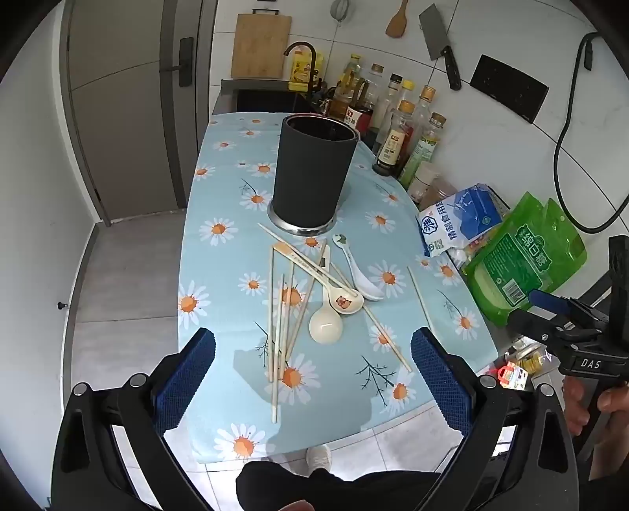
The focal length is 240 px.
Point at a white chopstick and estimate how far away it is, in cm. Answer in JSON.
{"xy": [396, 350], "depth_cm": 29.2}
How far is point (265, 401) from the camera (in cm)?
22.8
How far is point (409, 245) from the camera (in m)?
0.425
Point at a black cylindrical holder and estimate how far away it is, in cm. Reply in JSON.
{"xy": [317, 146], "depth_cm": 27.3}
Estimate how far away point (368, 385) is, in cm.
26.0
